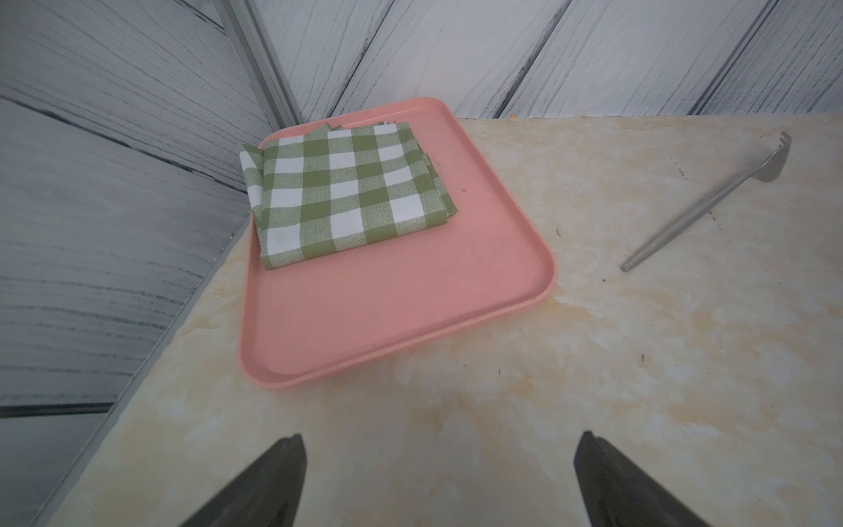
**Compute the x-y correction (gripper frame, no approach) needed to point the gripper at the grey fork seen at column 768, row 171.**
29.8 cm right, then 4.9 cm up

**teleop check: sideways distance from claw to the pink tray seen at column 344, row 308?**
5.9 cm left

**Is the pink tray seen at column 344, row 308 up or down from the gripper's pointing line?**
down

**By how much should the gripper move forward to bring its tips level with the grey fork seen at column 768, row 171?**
20.6 cm

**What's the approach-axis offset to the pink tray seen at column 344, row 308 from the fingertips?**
11.2 cm

